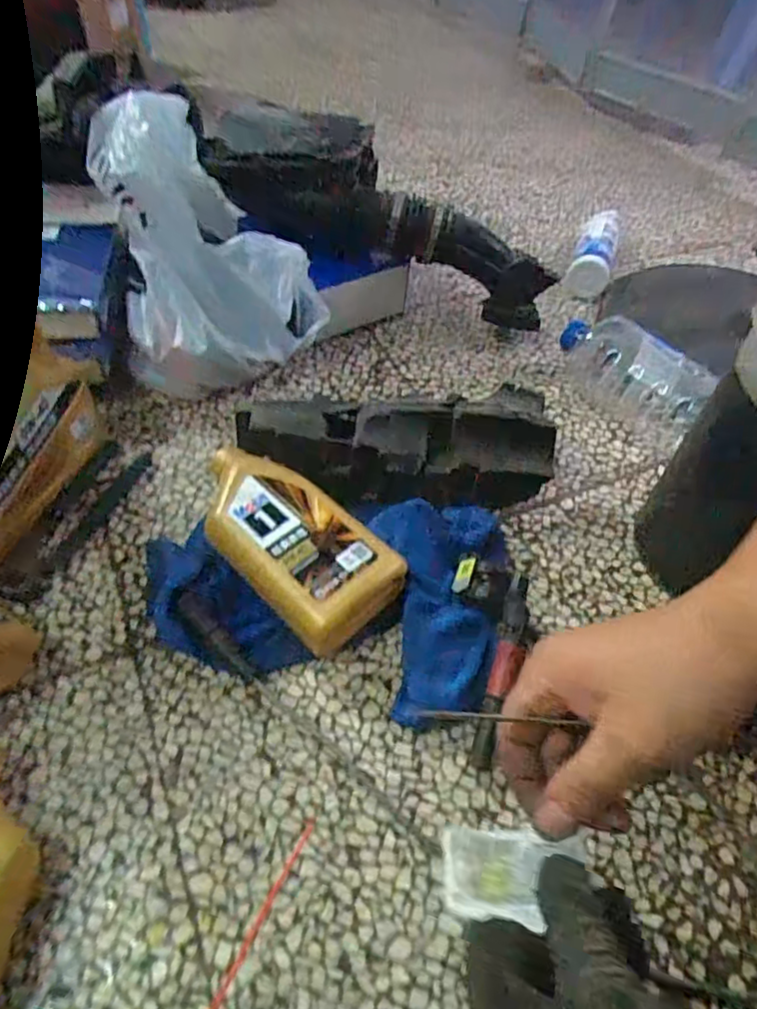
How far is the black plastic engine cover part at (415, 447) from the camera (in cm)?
63.8
